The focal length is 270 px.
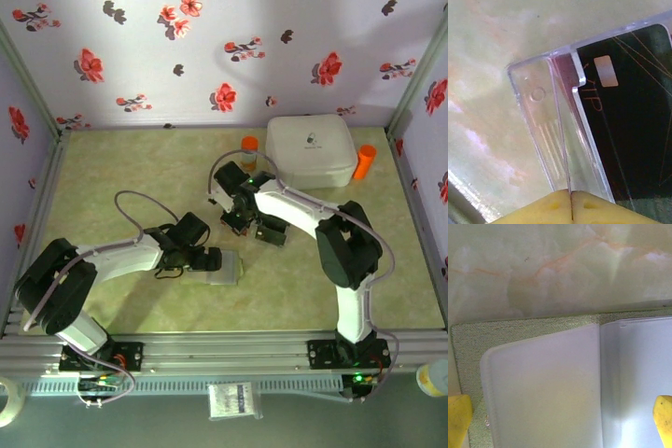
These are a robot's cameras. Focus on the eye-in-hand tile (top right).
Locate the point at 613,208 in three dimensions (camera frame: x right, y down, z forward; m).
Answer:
(0.015, 0.027, 0.077)

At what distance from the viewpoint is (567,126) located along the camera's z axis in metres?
0.146

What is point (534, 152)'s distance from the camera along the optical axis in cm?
14.9

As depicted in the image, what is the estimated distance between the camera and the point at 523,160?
150 millimetres

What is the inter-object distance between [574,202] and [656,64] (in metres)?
0.047

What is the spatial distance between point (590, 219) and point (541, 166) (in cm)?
8.1

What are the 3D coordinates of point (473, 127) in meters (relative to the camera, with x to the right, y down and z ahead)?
(-0.045, 0.008, 0.144)

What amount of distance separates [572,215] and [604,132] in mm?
37

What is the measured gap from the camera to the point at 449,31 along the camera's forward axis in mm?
133

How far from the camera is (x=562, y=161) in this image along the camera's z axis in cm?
15.1

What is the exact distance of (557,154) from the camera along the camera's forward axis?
0.492 feet

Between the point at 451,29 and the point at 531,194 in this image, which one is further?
the point at 531,194

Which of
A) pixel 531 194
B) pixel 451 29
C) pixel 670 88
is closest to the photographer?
pixel 670 88

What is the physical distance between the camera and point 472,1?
0.130m

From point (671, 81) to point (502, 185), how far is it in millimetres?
110

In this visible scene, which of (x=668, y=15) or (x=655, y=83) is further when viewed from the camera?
(x=668, y=15)

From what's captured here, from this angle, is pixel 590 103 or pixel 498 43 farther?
pixel 498 43

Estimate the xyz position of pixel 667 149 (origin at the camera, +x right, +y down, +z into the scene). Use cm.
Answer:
(3.4, 1.2, 8.6)

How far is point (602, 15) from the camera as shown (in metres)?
0.135

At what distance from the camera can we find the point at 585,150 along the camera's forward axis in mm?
150

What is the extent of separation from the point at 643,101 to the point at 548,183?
8.7 centimetres

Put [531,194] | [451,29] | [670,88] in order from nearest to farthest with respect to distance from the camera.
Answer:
[670,88] → [451,29] → [531,194]

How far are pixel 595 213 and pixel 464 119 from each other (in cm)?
9.3
